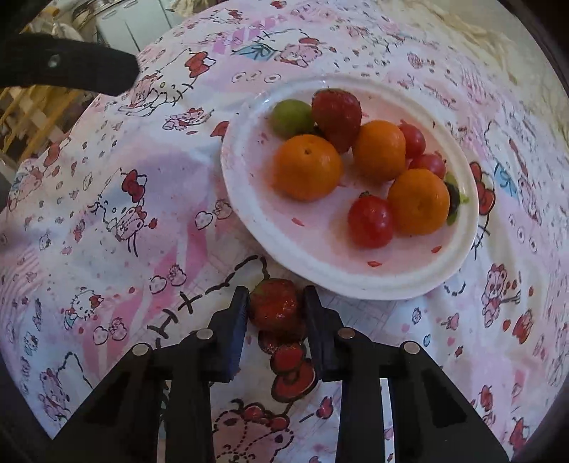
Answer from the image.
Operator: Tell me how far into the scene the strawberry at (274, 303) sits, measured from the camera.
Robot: 109 millimetres, roughly.
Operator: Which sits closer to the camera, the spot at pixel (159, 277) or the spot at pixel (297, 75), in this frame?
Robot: That would be the spot at pixel (159, 277).
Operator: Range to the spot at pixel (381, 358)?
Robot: 64 millimetres or so.
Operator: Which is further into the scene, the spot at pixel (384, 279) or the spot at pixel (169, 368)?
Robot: the spot at pixel (384, 279)
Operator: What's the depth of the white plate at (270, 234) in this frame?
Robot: 115 millimetres, roughly.
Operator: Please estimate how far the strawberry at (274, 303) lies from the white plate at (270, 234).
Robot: They're about 36 millimetres apart.
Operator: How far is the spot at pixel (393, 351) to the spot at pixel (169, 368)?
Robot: Close to 83 millimetres.
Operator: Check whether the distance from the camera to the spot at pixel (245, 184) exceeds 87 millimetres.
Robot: Yep
